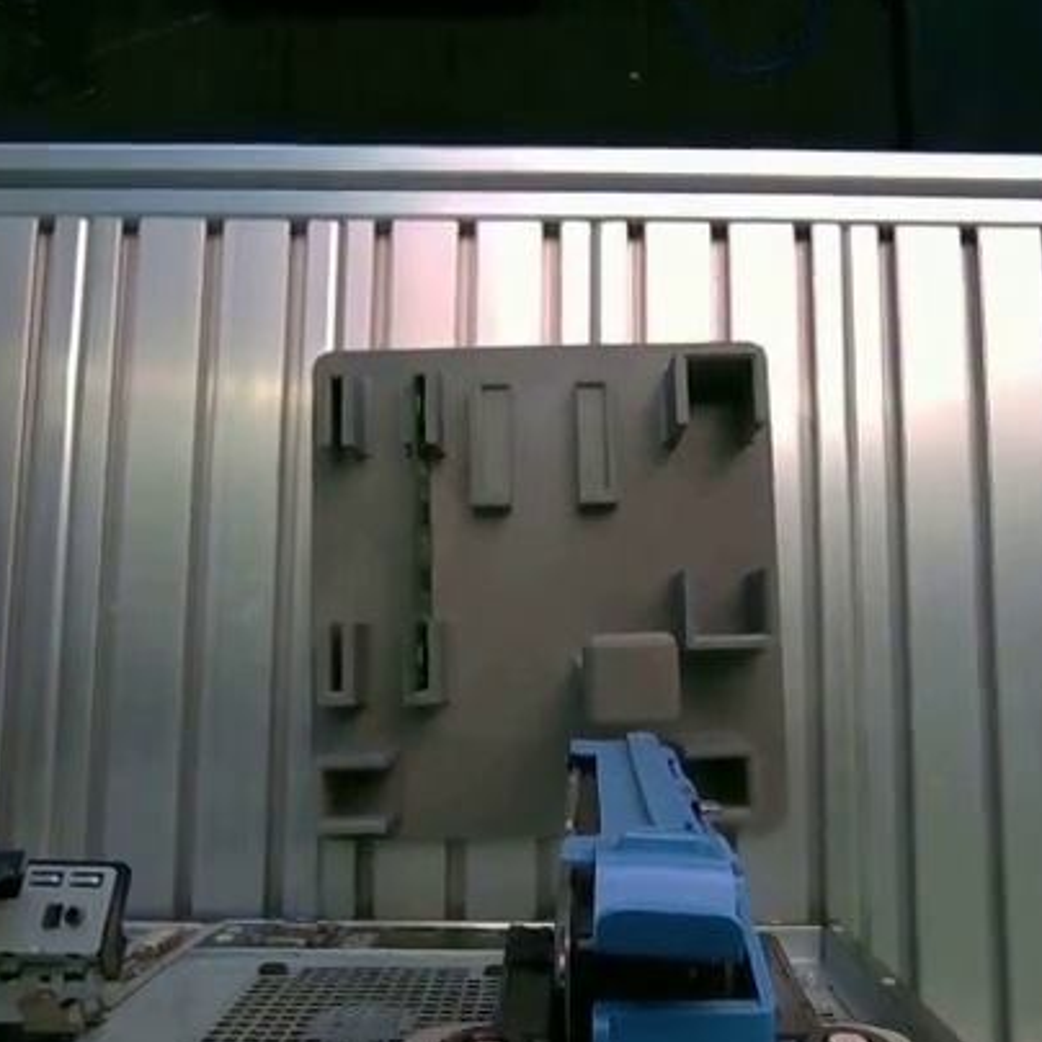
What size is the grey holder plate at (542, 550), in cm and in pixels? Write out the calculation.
True span ~ 21.4 cm
Edge pixels: (540, 350), (553, 832)
Span in pixels = sqrt((553 - 540)**2 + (832 - 350)**2) = 482 px
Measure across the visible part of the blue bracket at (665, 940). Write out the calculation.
True span ~ 1.9 cm
Edge pixels: (591, 949), (755, 931)
Span in pixels = sqrt((755 - 591)**2 + (949 - 931)**2) = 165 px
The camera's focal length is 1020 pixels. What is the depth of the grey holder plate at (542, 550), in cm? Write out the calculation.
Depth = focal length * true span / span in pixels = 1020 * 21.4 / 482 = 45.3 cm
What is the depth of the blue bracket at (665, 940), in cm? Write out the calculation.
Depth = focal length * true span / span in pixels = 1020 * 1.9 / 165 = 11.7 cm
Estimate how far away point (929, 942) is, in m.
0.447
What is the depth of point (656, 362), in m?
0.465
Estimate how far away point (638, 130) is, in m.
1.342
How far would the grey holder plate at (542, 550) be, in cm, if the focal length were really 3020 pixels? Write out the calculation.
Depth = focal length * true span / span in pixels = 3020 * 21.4 / 482 = 134.1 cm
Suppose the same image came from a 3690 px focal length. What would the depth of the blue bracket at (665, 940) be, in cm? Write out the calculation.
Depth = focal length * true span / span in pixels = 3690 * 1.9 / 165 = 42.5 cm
